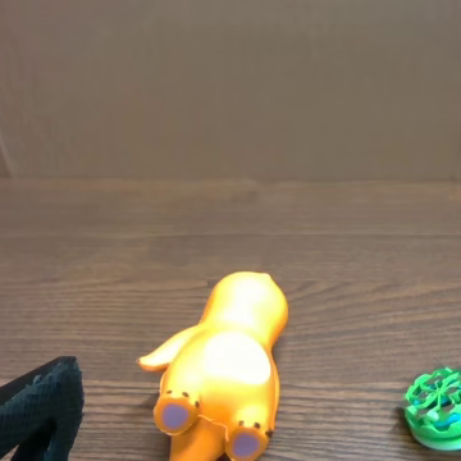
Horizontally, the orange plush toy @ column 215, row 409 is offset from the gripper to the left.
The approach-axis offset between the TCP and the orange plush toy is 8 centimeters.
